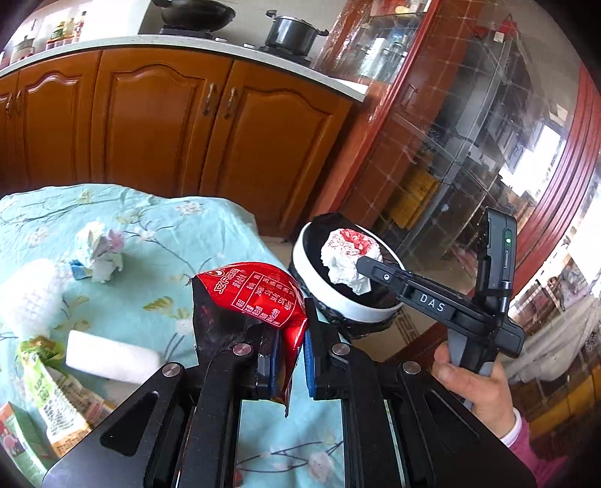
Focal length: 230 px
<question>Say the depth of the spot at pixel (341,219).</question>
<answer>40.2 cm or so.</answer>
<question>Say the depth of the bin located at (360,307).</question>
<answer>27.3 cm or so.</answer>
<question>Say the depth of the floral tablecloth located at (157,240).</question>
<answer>27.1 cm or so.</answer>
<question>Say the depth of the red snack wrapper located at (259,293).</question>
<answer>10.3 cm or so.</answer>
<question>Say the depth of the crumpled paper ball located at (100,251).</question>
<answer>17.1 cm or so.</answer>
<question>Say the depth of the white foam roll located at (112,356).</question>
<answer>11.4 cm or so.</answer>
